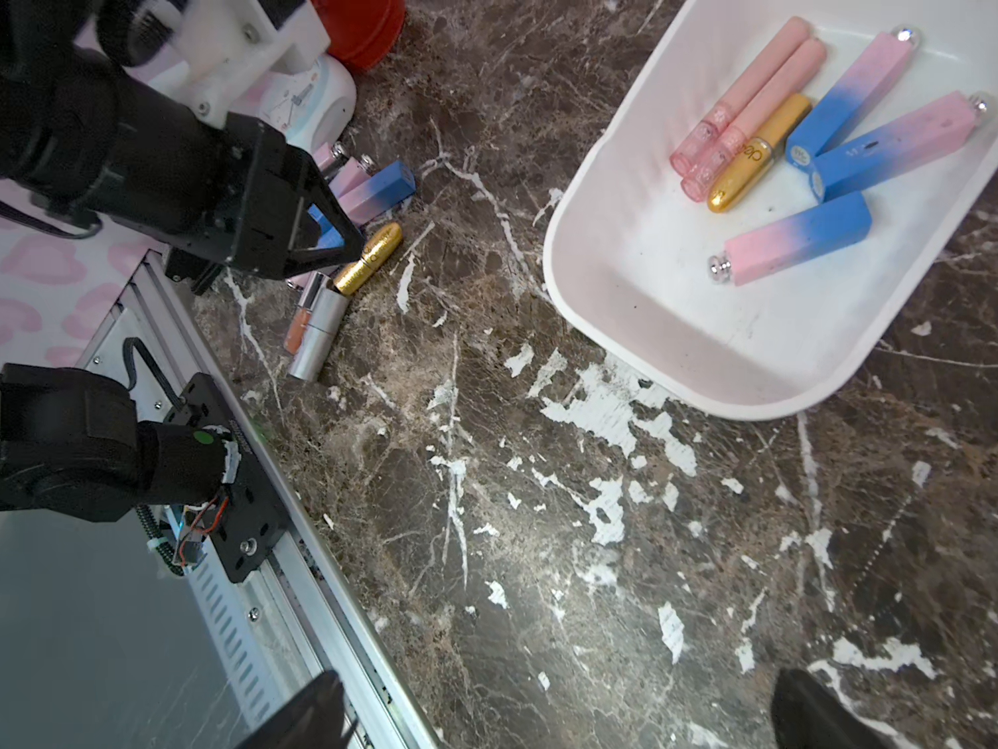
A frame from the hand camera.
How far apart are the jaw tips and the white storage box @ (754, 350)?
Roughly 21.0 cm

